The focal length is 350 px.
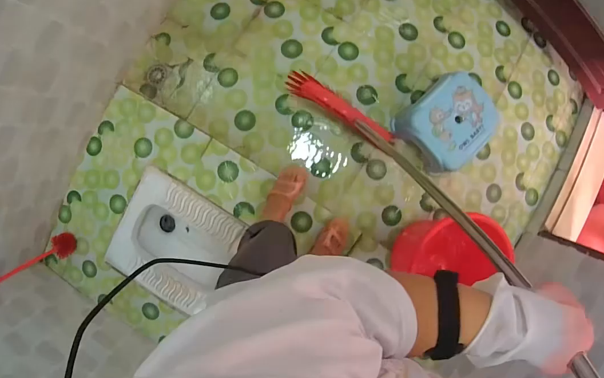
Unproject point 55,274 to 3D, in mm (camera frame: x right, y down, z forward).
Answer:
(-1031, 329, 1168)

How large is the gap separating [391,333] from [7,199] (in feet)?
3.710

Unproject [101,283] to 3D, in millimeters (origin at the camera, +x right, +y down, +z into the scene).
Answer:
(-810, 365, 1211)

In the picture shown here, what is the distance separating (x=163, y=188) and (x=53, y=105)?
1.646 ft

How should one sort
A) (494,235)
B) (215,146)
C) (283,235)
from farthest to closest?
(215,146) → (494,235) → (283,235)

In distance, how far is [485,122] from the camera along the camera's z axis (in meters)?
1.021

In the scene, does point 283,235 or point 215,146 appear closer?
point 283,235

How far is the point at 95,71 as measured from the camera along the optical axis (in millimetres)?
985

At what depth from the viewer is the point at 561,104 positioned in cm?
118.7

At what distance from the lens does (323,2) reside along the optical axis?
45.28 inches

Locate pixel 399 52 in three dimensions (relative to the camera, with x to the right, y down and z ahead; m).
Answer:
(0.356, -0.503, 1.180)

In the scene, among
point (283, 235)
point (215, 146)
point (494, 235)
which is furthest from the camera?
point (215, 146)

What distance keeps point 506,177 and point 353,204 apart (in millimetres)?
636

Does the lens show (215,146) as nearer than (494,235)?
No

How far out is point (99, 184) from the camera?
1177 mm

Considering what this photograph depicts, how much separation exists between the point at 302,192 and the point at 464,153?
1.808ft

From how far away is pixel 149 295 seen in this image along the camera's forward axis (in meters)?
1.229

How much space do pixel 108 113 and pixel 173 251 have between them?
59.7 centimetres

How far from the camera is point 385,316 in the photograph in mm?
242

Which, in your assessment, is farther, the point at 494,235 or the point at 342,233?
the point at 342,233

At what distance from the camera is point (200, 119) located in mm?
1184

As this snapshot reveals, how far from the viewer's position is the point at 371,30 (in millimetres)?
1166

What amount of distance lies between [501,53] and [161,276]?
1617mm
